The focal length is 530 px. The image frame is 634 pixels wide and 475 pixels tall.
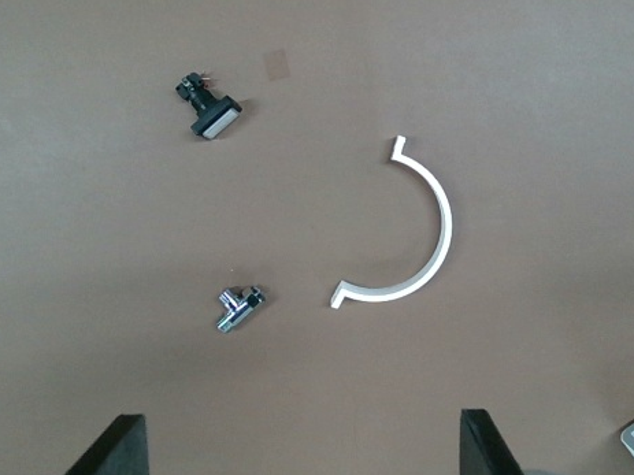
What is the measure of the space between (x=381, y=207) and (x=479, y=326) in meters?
0.172

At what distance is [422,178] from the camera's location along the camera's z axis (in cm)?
55.8

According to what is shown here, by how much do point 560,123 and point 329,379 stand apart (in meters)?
0.373

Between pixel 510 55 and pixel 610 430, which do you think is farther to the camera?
pixel 610 430

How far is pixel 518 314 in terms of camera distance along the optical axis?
1.890ft

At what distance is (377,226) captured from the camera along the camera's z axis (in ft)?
1.866

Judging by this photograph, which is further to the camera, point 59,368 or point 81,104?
point 59,368

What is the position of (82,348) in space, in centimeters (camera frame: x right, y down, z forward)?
(-26.0, 12.3, 60.4)

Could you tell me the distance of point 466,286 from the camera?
57.4 cm

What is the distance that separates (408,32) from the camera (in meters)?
0.537

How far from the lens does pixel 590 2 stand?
20.60 inches

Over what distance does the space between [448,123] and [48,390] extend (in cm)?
53.2

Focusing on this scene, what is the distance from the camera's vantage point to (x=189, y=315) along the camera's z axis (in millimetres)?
593

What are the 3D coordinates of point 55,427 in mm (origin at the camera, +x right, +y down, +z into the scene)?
(-297, 216, 619)

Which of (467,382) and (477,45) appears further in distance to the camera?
(467,382)

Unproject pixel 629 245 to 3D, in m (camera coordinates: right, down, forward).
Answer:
(0.339, 0.009, 0.559)

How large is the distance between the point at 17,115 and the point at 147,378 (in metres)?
0.316

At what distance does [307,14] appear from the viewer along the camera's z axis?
0.539 metres

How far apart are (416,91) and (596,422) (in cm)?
42.3

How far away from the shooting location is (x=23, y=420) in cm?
61.9

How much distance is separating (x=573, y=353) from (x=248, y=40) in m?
0.489
